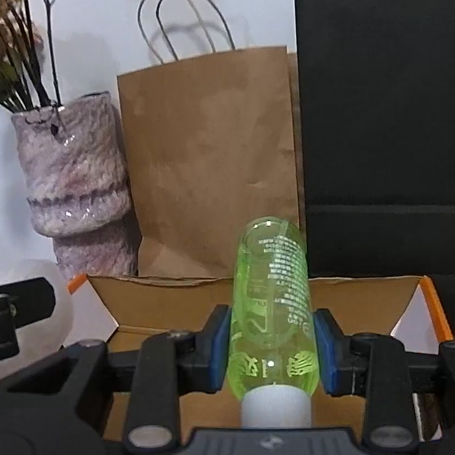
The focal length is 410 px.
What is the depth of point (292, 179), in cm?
40.0
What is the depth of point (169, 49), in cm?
44.4
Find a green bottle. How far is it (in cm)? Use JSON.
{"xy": [273, 352], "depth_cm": 11.2}
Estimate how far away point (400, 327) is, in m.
0.343
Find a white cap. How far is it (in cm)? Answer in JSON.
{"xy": [273, 405], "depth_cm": 9.8}
